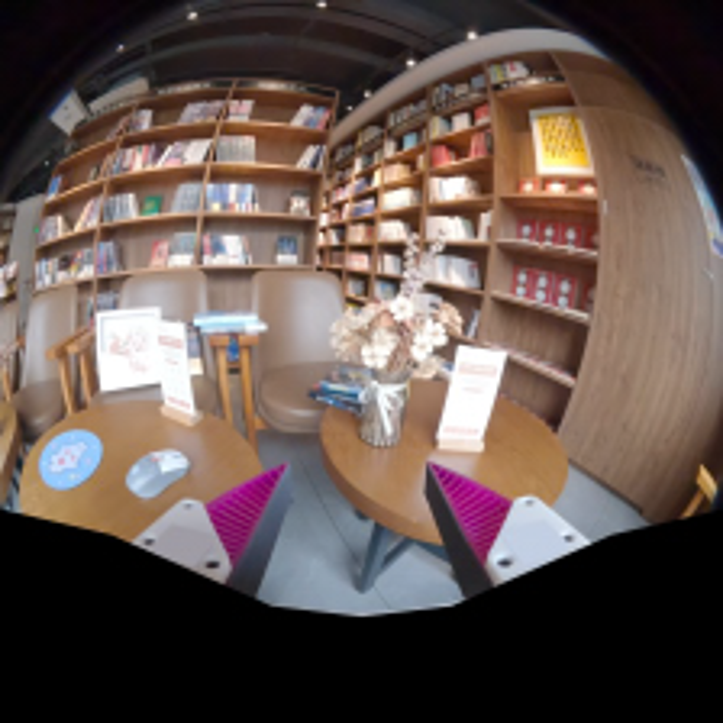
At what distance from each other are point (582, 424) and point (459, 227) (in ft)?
5.688

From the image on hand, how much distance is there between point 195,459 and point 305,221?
2068 millimetres

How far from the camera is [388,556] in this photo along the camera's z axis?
67.7cm

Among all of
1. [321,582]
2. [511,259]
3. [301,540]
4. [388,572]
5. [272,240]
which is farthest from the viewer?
[272,240]

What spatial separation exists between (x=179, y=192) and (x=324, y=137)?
1.187m

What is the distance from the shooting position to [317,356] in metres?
1.249

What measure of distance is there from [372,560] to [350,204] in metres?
4.072

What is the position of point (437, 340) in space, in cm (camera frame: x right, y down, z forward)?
(11.4, -2.9, 41.5)

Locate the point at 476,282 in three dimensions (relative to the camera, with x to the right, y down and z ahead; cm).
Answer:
(94.7, -64.1, 214.5)

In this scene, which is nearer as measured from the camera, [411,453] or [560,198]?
[411,453]

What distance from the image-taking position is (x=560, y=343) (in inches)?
65.12

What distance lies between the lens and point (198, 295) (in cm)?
101.2

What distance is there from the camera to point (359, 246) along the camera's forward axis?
3.742 metres

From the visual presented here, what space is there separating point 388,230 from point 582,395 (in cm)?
250.4

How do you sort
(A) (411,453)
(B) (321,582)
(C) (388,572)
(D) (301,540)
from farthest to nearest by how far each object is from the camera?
(D) (301,540) → (C) (388,572) → (B) (321,582) → (A) (411,453)

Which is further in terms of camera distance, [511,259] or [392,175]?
[392,175]

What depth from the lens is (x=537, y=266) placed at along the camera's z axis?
1711 millimetres

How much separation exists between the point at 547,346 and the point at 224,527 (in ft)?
7.186

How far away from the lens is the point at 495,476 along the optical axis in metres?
0.461

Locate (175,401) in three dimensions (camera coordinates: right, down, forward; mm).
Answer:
(-397, 89, 505)

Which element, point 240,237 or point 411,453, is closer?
point 411,453

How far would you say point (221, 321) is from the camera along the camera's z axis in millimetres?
796

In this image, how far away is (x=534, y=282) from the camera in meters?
1.750
